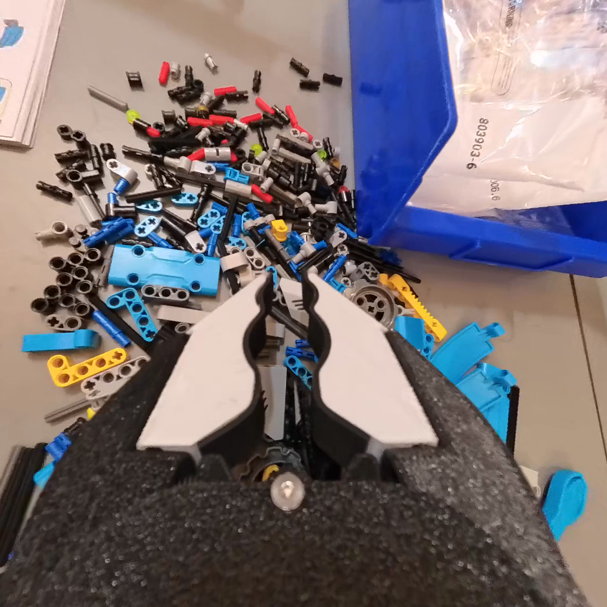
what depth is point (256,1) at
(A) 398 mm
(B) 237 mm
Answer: B
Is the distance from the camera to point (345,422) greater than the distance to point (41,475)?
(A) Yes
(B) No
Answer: B
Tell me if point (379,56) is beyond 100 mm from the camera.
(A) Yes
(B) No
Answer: A
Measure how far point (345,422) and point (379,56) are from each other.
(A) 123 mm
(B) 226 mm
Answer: B
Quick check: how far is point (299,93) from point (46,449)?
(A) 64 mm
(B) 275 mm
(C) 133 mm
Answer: B
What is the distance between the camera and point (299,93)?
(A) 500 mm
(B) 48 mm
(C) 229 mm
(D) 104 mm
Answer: C
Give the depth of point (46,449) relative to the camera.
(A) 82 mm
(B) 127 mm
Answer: B
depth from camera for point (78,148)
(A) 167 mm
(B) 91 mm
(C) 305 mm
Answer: A
